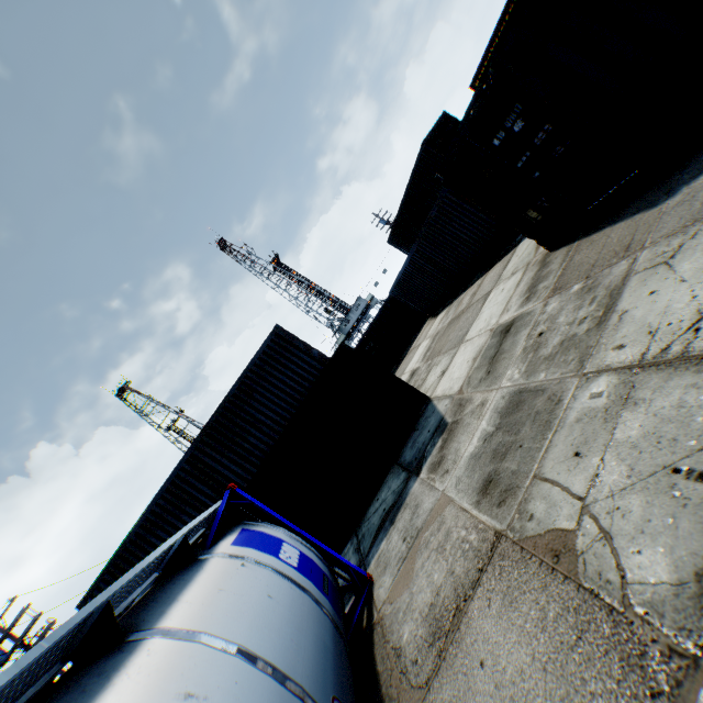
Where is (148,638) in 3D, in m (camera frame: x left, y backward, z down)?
(1.60, -2.78, 2.27)

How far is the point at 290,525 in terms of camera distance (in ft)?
20.3

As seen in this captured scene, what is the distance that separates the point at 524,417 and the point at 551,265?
4.02 m

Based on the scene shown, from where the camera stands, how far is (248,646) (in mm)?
2977

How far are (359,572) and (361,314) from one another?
54.2 meters

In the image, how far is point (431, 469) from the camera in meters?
6.68

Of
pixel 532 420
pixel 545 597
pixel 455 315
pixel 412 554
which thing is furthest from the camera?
pixel 455 315

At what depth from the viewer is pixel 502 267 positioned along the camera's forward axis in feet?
36.8

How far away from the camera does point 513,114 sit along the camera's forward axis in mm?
5672

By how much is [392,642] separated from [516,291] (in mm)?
7215

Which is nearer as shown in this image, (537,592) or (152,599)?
(537,592)

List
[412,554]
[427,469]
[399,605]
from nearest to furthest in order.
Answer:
[399,605] < [412,554] < [427,469]

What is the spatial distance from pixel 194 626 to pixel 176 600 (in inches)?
20.1

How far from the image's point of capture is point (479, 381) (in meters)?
7.05

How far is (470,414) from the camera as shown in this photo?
6.46m

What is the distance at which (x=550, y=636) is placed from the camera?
8.41ft

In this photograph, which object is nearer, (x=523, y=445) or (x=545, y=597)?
(x=545, y=597)

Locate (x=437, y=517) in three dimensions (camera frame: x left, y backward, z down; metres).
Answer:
(-1.29, -5.28, 2.50)

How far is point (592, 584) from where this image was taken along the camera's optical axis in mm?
2502

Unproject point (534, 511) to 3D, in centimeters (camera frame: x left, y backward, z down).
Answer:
(-181, -347, 158)

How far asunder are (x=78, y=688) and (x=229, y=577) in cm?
169

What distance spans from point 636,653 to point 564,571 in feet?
2.45

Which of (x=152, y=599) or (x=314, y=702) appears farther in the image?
(x=152, y=599)
